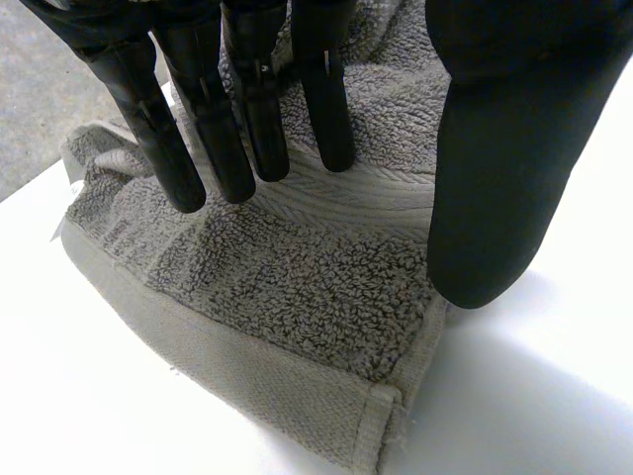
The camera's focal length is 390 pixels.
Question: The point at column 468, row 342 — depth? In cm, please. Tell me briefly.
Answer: Around 13.8 cm.

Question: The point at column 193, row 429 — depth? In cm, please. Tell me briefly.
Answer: Around 16.2 cm.

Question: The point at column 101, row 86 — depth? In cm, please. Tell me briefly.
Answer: Around 59.9 cm.

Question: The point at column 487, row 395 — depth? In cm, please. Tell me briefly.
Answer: Around 12.6 cm.

